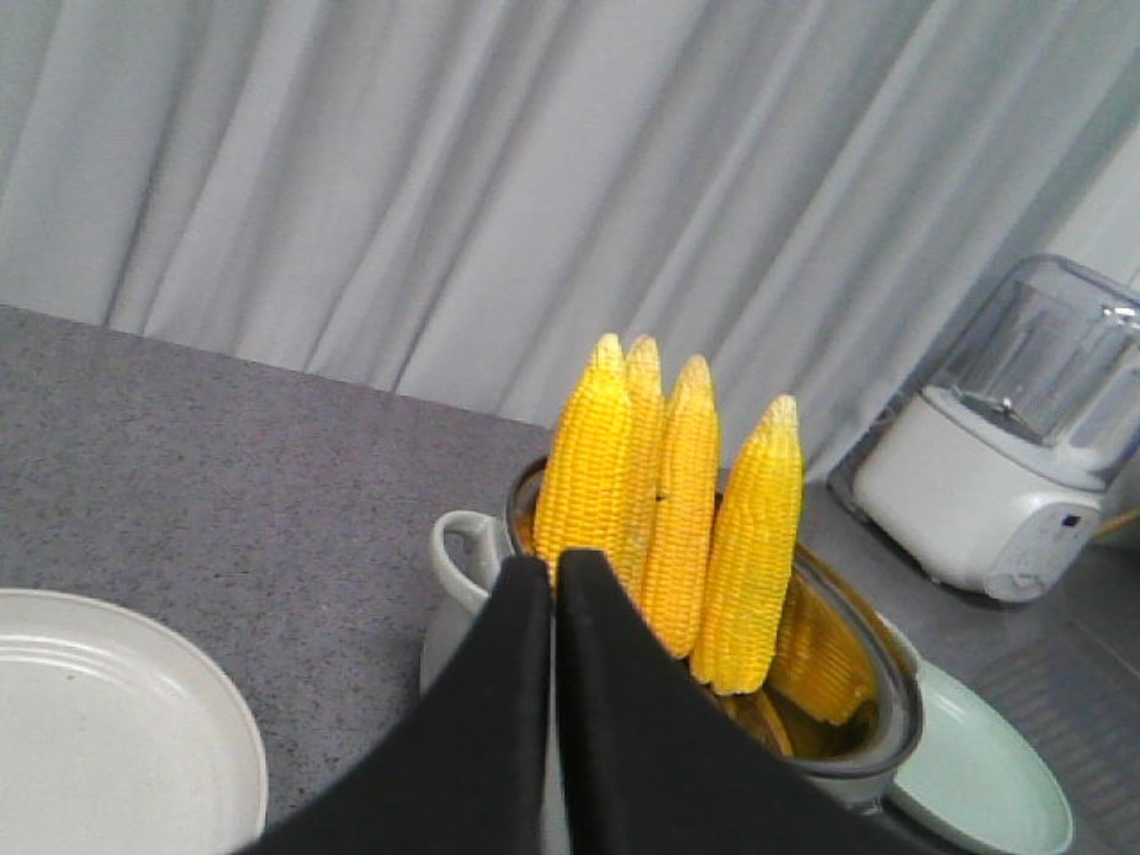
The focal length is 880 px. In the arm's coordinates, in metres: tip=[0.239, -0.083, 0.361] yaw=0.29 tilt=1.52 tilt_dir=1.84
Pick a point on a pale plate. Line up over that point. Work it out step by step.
Pale plate: pixel (132, 752)
Spot straight below the gripper: below the image
Gap right in the image ≈ -0.065 m
Gap up in the image ≈ 0.189 m
Image right, in the arm's axes = (cos(yaw), sin(yaw)) = (cos(0.29), sin(0.29)) = (0.958, 0.286)
Image up, in the arm's axes = (-sin(yaw), cos(yaw)) = (-0.286, 0.958)
Move = gap right × image right + gap up × image up = -0.065 × (0.958, 0.286) + 0.189 × (-0.286, 0.958) = (-0.116, 0.162) m
Goal = tip + move = (0.239, -0.083) + (-0.116, 0.162) = (0.123, 0.079) m
Distance to move = √((-0.116)² + 0.162²) = 0.199 m
Lined up before the move (within 0.02 m)? 0.199 ≥ 0.02, so no
